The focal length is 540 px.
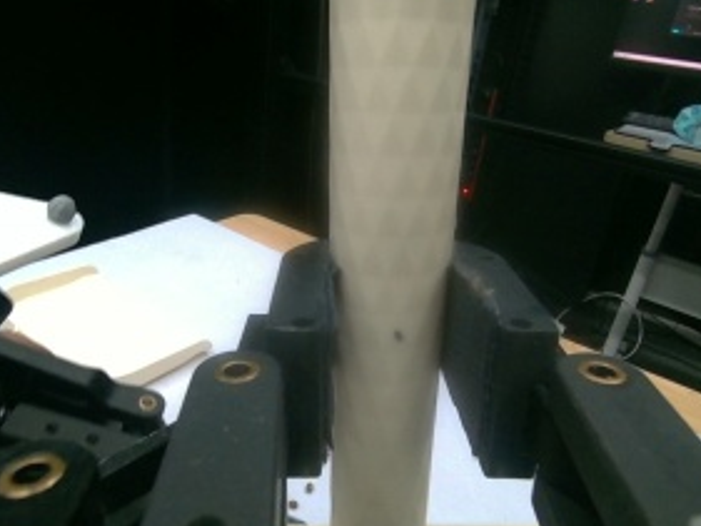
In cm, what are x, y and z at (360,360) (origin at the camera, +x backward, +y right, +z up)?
(-9.4, 0.2, -1.7)

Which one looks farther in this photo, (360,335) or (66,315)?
(66,315)

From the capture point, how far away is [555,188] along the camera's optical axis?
5.875ft

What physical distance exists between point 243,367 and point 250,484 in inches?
0.88

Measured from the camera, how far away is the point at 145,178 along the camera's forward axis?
3.976ft

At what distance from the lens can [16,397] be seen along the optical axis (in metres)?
0.147

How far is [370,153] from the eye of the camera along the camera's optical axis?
0.084 metres

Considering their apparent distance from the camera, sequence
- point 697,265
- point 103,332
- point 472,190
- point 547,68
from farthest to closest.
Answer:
point 472,190 > point 547,68 > point 697,265 > point 103,332

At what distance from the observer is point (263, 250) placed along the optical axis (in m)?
0.615

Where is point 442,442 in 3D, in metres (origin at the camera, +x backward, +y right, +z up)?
(-0.375, 0.064, -0.125)

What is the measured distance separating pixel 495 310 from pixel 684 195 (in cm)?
167.6

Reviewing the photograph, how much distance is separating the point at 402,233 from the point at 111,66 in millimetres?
1178

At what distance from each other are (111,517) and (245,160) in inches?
55.98

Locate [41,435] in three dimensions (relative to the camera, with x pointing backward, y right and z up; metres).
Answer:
(-0.133, -0.077, -0.043)

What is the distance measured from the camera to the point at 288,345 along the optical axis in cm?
7.5

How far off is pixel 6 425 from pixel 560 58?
200.6 cm

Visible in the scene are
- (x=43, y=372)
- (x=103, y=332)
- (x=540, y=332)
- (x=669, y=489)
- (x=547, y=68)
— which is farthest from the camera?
(x=547, y=68)

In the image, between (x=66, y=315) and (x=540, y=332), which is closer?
(x=540, y=332)

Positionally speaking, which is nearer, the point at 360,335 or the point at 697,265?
the point at 360,335

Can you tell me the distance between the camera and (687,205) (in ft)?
4.887

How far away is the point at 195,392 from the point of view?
0.067 metres

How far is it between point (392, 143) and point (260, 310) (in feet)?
1.426

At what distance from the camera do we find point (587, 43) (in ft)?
5.804
